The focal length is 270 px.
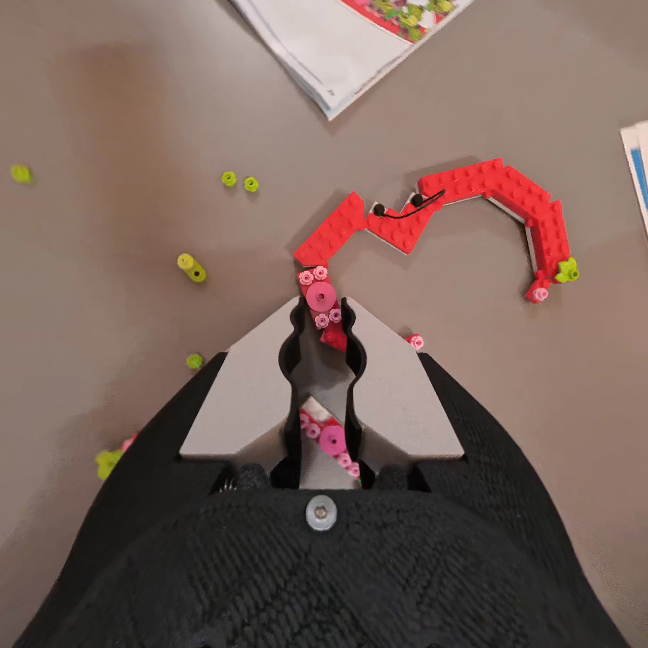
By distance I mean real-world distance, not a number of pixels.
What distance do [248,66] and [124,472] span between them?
0.199 meters

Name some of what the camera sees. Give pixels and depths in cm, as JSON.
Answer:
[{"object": "grey table", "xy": [123, 105], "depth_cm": 14.5}, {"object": "open instruction booklet", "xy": [336, 45], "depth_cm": 15.4}]

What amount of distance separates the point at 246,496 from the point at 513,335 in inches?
7.06

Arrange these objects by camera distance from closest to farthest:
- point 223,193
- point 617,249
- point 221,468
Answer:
1. point 221,468
2. point 223,193
3. point 617,249

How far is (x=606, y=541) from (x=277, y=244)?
281 millimetres

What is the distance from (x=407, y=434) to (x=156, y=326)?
0.461ft

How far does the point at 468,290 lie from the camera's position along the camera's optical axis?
167 millimetres

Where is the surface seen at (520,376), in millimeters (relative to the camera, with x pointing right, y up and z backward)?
(123, -33, -170)

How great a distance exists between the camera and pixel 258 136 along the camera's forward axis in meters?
0.153

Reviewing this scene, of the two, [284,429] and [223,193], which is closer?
[284,429]

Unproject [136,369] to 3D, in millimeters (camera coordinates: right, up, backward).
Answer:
(-102, -24, -147)

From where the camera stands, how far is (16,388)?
141 mm

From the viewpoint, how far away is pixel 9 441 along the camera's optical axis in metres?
0.141

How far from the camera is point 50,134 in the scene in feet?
0.465

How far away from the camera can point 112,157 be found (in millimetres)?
145

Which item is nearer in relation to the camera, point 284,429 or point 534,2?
point 284,429

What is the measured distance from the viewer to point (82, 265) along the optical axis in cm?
14.4

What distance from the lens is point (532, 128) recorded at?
17.0 cm
